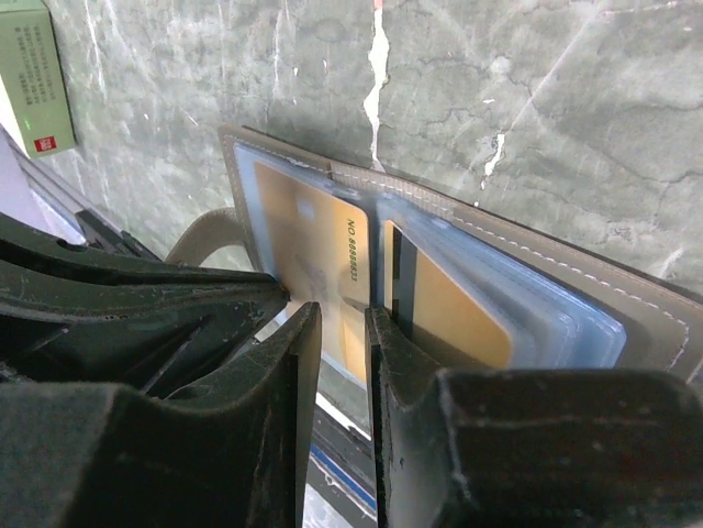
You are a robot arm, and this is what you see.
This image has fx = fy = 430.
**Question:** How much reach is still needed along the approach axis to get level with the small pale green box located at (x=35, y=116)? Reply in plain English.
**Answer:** The remaining forward travel before the fingers are even with the small pale green box is 16.9 cm.

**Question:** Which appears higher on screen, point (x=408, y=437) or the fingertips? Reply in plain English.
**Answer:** In the image, the fingertips appear higher than point (x=408, y=437).

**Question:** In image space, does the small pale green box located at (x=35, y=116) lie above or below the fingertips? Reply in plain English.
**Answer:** In the picture, the small pale green box located at (x=35, y=116) is above the fingertips.

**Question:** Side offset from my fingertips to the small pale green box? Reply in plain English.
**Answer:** The left-right offset of the small pale green box with respect to the end effector is 21.0 cm left.

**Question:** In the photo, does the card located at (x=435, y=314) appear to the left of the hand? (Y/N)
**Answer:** N

